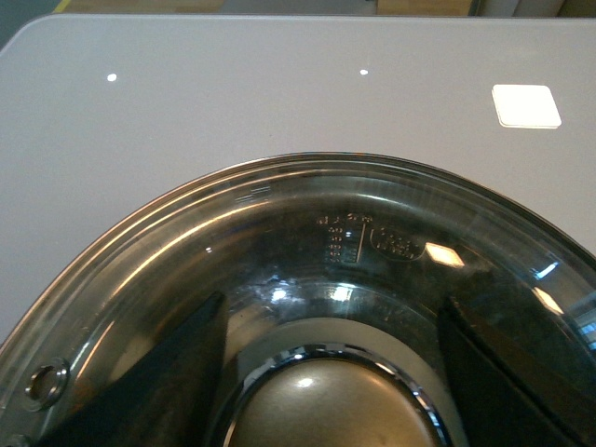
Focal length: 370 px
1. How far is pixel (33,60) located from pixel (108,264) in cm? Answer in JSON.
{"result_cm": 48.1}
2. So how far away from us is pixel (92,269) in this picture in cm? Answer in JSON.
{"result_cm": 14.4}
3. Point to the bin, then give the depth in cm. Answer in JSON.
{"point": null, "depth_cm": null}
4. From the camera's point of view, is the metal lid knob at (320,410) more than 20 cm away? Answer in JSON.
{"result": false}
